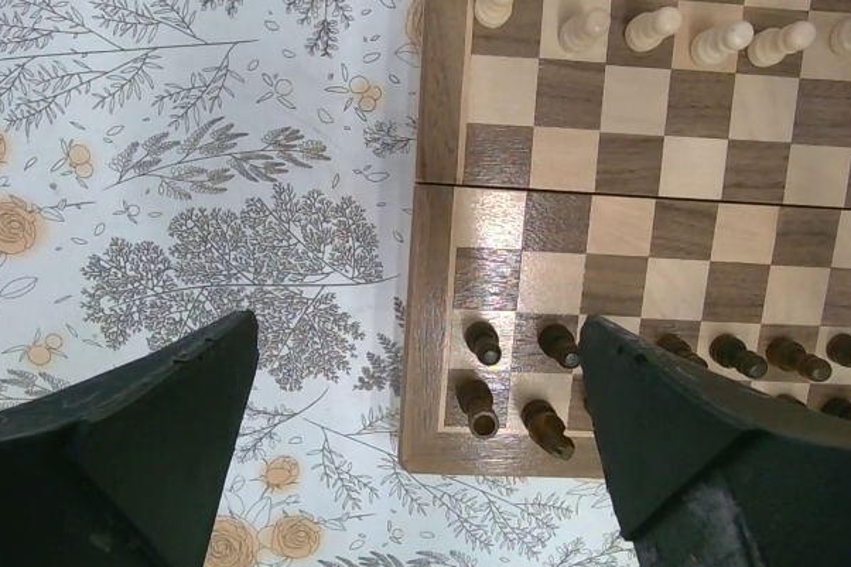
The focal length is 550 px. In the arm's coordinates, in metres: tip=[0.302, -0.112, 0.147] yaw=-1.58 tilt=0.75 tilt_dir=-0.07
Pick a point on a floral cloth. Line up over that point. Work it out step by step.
Floral cloth: at (195, 78)
Going straight down, the gripper lands at: (405, 266)
Error right in the picture ≈ -0.102 m
Error up in the picture ≈ 0.089 m
Picture right, in the arm's axes = (cos(yaw), sin(yaw)) = (cos(-1.58), sin(-1.58)) = (-0.009, -1.000)
Picture up, in the arm's axes = (-sin(yaw), cos(yaw)) = (1.000, -0.009)
Move = error right × picture right + error up × picture up = -0.102 × (-0.009, -1.000) + 0.089 × (1.000, -0.009) = (0.090, 0.101) m
Goal = tip + move = (0.302, -0.112) + (0.090, 0.101) = (0.392, -0.011) m
Length of the move = √(0.090² + 0.101²) = 0.135 m
Lined up already (within 0.02 m)? 0.135 ≥ 0.02, so no
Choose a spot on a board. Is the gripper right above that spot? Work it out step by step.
Board: at (650, 191)
Going straight down, the gripper lands at: (405, 266)
Error right in the picture ≈ 0.115 m
Error up in the picture ≈ 0.036 m
Picture right, in the arm's axes = (cos(yaw), sin(yaw)) = (cos(-1.58), sin(-1.58)) = (-0.009, -1.000)
Picture up, in the arm's axes = (-sin(yaw), cos(yaw)) = (1.000, -0.009)
Move = error right × picture right + error up × picture up = 0.115 × (-0.009, -1.000) + 0.036 × (1.000, -0.009) = (0.035, -0.115) m
Goal = tip + move = (0.302, -0.112) + (0.035, -0.115) = (0.337, -0.227) m
Length of the move = √(0.035² + (-0.115)²) = 0.120 m
Lined up (within 0.02 m)? 0.120 ≥ 0.02, so no
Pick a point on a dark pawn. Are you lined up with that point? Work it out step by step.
Dark pawn: at (728, 351)
Going straight down, the gripper lands at: (405, 266)
Error right in the picture ≈ 0.155 m
Error up in the picture ≈ -0.040 m
Picture right, in the arm's axes = (cos(yaw), sin(yaw)) = (cos(-1.58), sin(-1.58)) = (-0.009, -1.000)
Picture up, in the arm's axes = (-sin(yaw), cos(yaw)) = (1.000, -0.009)
Move = error right × picture right + error up × picture up = 0.155 × (-0.009, -1.000) + (-0.040) × (1.000, -0.009) = (-0.041, -0.155) m
Goal = tip + move = (0.302, -0.112) + (-0.041, -0.155) = (0.261, -0.267) m
Length of the move = √((-0.041)² + (-0.155)²) = 0.160 m
Lined up (within 0.02 m)? 0.160 ≥ 0.02, so no
